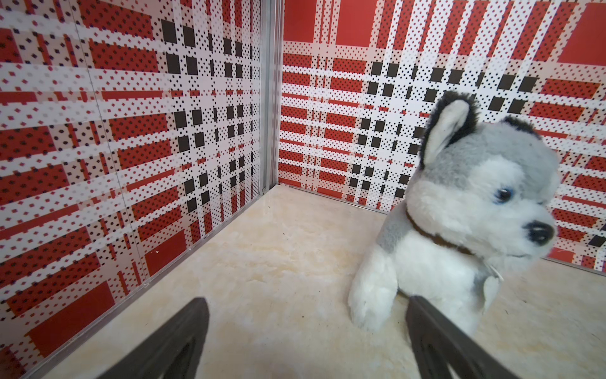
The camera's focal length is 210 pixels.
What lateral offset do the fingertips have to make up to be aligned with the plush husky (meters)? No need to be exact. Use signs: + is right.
+0.12
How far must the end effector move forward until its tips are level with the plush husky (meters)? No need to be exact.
0.08
